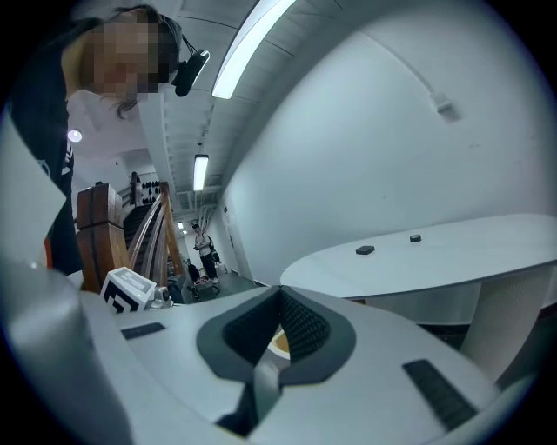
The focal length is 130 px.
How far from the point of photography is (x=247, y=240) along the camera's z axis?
2.345 metres

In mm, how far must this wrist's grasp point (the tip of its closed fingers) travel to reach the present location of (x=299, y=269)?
551

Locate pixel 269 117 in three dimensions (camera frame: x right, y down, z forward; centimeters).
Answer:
(-13.0, -114.8, 120.0)

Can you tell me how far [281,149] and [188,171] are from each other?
211.4cm

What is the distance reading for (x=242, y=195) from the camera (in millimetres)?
2110

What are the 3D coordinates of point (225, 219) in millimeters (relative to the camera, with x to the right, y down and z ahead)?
(-1389, -94, 3143)

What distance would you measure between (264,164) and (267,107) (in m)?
0.667

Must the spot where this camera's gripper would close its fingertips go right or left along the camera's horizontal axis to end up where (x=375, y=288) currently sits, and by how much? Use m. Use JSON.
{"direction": "right", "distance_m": 0.256}

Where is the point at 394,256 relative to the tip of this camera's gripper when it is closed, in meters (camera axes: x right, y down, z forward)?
(0.425, 0.071, 0.282)

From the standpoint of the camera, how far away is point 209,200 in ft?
11.775

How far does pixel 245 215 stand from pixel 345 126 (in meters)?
1.861

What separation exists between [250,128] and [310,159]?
1.140m

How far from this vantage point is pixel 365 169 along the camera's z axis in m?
0.685

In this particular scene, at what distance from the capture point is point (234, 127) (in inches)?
62.18

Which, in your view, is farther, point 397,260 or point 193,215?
point 193,215

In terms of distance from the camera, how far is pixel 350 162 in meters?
0.748

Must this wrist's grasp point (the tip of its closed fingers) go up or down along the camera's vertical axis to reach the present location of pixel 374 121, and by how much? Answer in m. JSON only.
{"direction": "up", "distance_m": 0.645}

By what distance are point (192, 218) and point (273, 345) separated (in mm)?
5053

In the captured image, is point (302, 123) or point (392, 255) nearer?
point (392, 255)

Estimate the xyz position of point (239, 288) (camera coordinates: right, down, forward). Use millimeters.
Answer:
(-873, 1366, 2529)

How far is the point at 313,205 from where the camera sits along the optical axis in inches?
41.98

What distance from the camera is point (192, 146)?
164.0 centimetres

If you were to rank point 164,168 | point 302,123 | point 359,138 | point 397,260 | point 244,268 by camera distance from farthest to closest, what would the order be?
point 244,268
point 164,168
point 302,123
point 359,138
point 397,260

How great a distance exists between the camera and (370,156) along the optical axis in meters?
0.642

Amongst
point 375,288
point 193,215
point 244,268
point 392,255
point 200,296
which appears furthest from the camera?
point 193,215

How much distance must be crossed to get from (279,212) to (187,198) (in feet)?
10.097

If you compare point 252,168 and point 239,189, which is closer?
point 252,168
